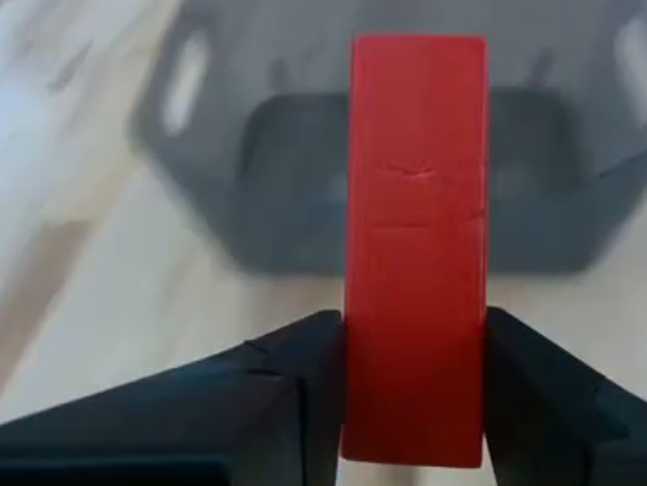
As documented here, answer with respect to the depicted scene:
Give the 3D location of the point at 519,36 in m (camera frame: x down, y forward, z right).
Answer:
(-0.104, 0.281, 0.099)

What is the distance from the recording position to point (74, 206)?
0.302 meters

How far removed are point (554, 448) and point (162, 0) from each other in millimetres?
422

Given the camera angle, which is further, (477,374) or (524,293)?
(524,293)

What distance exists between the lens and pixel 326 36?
303 mm

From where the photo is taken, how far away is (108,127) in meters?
0.337

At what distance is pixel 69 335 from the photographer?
25.6 cm

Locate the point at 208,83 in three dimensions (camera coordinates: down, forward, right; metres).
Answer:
(-0.086, 0.312, -0.062)

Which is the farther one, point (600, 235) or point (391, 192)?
point (600, 235)

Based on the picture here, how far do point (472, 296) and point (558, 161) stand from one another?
0.211 m

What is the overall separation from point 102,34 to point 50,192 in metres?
0.145

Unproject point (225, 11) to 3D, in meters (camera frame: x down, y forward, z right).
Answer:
(-0.119, 0.295, -0.050)

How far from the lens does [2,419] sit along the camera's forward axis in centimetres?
23.6

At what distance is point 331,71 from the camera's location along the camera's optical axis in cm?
32.1

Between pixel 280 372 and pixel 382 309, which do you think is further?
pixel 382 309

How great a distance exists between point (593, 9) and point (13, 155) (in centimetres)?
31.7

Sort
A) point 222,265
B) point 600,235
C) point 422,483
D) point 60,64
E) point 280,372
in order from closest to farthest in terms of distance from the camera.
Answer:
point 280,372
point 422,483
point 600,235
point 222,265
point 60,64

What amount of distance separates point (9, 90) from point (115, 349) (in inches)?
8.52

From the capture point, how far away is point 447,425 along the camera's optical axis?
0.096m

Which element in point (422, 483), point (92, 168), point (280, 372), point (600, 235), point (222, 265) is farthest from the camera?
point (92, 168)

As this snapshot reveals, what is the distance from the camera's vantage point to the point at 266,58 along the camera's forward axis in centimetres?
31.9

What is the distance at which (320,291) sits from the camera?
0.831 ft

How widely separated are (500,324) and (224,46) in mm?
259
